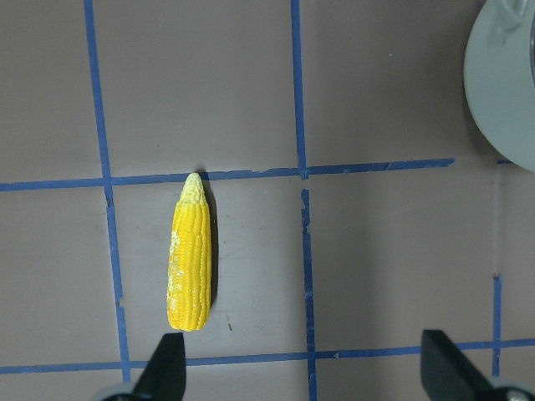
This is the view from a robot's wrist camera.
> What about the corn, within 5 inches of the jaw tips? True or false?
false
